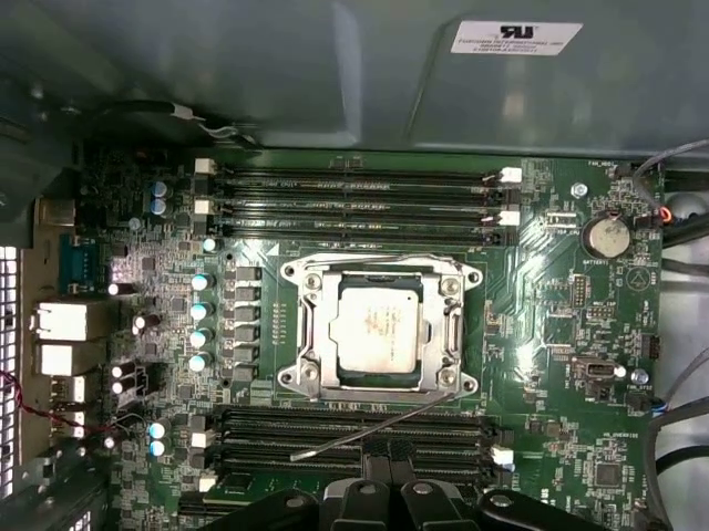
What is the distance between the metal cover seen at 433,332 and the thin lever seen at 379,426, measured point to point, in centimetres? I'd say 5.5 cm.
For the thin lever seen at 379,426 and the spot at 449,20, which is farther from the camera? The thin lever seen at 379,426 is further away.
camera to the metal cover seen at 433,332 distance pls
Report lengths in centimetres. 21.8 cm, roughly.
Distance from the spot at 449,20 to the chip seen at 377,328, in centimetres? I get 14.3 cm.
How far apart are the spot at 663,472 and the spot at 267,389 in real space, point to point, in centimetres? That's roughly 22.0 cm.
Find the depth of the chip seen at 377,328. Report lengths in centimetres. Roughly 21.8 cm from the viewpoint.
